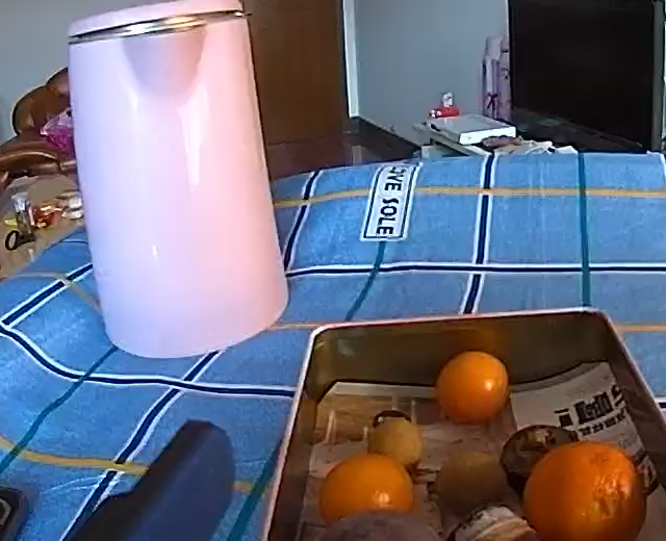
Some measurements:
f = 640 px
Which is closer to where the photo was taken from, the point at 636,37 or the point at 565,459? the point at 565,459
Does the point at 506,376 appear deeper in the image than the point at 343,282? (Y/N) N
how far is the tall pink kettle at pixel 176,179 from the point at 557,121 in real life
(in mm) about 1869 mm
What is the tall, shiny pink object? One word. Kettle
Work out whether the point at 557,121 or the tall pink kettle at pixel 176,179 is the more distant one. the point at 557,121
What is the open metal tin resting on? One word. Cloth
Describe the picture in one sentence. A tall pink kettle and an open metal tin holding orange and brownish round items sit on a blue plaid cloth, with a room and a dark screen in the background.
